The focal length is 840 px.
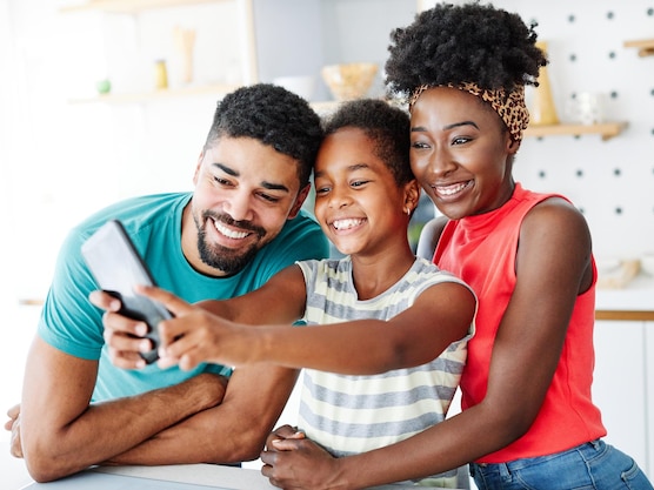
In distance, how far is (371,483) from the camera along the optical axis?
119 cm

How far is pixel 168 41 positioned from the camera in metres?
3.87

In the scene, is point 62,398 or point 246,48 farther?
point 246,48

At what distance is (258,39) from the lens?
3.15m

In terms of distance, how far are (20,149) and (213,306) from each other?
3.06 metres

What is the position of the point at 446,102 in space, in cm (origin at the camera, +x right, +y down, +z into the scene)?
(19, -22, 131)

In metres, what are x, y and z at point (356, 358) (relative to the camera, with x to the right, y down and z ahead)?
(0.04, 0.14, 1.04)

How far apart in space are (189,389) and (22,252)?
112 inches

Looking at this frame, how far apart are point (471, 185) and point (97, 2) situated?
2.73m

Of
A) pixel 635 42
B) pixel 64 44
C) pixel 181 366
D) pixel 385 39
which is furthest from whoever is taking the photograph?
pixel 64 44

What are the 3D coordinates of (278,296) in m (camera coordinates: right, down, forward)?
(-0.08, 0.08, 1.33)

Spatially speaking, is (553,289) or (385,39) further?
(385,39)

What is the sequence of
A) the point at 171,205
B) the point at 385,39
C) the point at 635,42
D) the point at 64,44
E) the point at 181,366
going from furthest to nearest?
the point at 64,44 > the point at 385,39 > the point at 635,42 > the point at 171,205 > the point at 181,366

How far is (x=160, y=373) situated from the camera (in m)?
1.57

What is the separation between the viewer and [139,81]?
12.8 ft

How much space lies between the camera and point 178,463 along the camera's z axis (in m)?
1.33

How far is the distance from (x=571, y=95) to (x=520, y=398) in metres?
2.07

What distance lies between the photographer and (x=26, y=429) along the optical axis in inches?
53.8

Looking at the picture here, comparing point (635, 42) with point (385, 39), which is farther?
point (385, 39)

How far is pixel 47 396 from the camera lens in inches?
53.7

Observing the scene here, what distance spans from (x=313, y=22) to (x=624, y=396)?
1.82 meters

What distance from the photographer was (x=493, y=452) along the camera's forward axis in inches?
50.3

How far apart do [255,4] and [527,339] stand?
2271 millimetres
